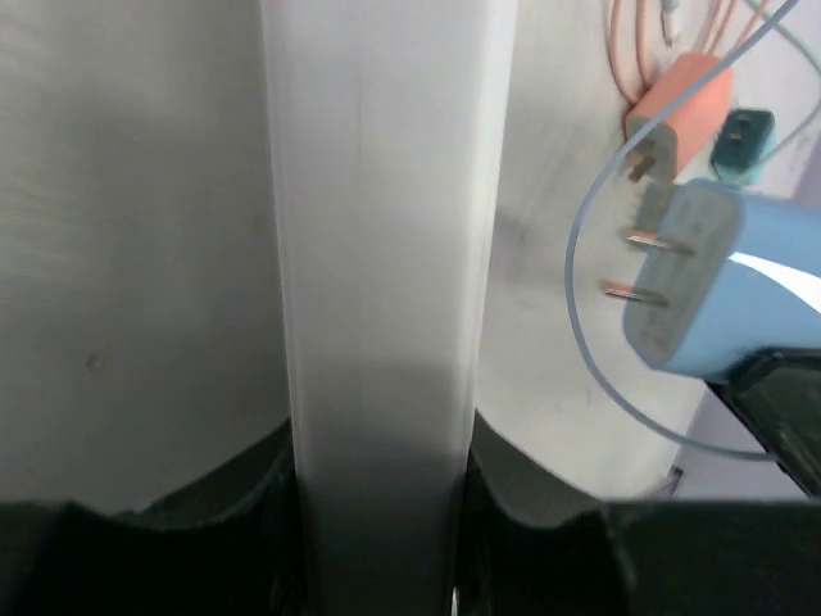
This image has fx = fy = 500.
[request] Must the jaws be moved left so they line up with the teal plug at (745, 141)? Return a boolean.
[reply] False
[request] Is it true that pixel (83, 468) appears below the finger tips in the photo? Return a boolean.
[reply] True
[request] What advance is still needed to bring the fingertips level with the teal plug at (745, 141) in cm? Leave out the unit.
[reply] 23.4
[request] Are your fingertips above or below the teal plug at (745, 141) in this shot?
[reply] Below
